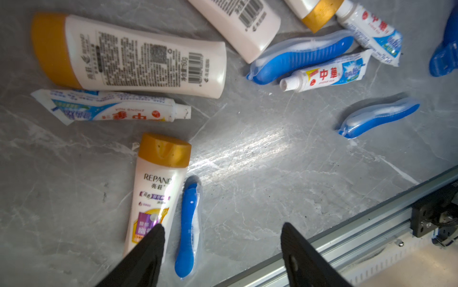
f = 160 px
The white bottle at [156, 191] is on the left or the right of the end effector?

Looks like left.

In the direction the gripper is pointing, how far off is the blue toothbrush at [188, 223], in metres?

0.05 m in the pointing direction.

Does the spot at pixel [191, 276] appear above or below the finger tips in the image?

In the image, the spot at pixel [191, 276] is below the finger tips.

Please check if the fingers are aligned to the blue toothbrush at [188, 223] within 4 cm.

No.

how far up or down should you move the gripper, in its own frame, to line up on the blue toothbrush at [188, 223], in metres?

Move the gripper 0.05 m down.

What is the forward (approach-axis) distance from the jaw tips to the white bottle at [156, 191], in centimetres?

4 cm more.

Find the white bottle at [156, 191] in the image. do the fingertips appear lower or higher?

The fingertips are lower in the image.

